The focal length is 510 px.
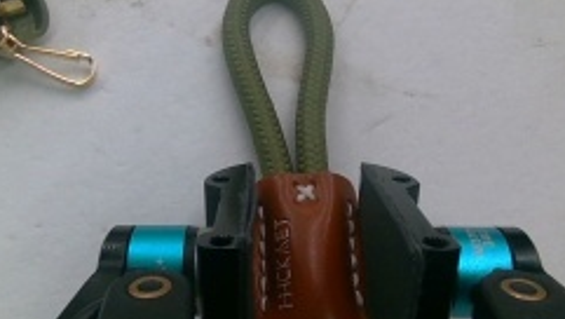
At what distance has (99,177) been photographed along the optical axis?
118 millimetres

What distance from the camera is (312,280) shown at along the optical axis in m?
0.087

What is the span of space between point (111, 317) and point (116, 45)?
0.303ft

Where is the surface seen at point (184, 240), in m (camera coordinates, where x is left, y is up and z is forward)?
(0.016, -0.013, 0.082)

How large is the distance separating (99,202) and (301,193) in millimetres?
49

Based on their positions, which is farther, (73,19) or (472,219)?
(73,19)

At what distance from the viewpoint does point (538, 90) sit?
0.138 m

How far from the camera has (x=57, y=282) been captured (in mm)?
105

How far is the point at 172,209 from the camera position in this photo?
0.114 meters

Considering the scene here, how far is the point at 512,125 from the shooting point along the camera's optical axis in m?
0.131

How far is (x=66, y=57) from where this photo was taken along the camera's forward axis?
13.2 cm

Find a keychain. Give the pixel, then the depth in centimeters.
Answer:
[298, 263], 8.8 centimeters

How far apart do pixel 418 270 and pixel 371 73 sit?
0.251 ft

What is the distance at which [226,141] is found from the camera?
4.88 inches

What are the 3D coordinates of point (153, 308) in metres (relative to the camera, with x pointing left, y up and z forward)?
(0.017, -0.020, 0.065)

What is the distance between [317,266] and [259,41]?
2.90 inches

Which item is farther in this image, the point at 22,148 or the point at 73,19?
the point at 73,19

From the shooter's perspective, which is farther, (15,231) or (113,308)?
(15,231)
